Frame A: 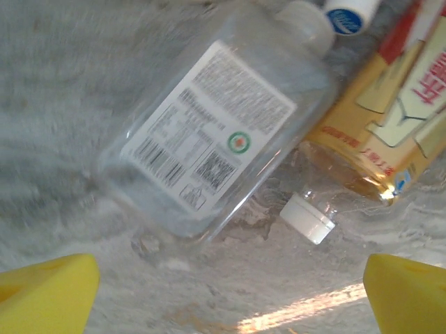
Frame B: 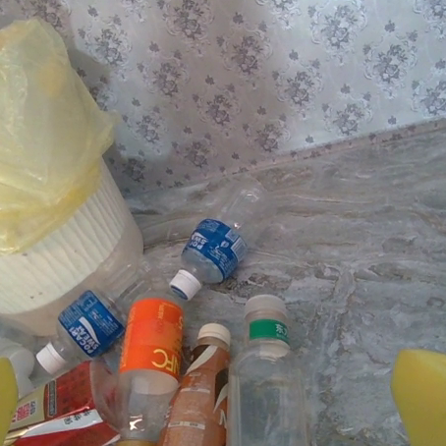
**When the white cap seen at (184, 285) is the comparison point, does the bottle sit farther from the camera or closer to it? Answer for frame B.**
closer

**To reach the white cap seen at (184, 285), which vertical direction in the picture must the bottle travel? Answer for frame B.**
up

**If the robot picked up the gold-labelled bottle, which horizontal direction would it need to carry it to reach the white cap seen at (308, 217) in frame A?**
left

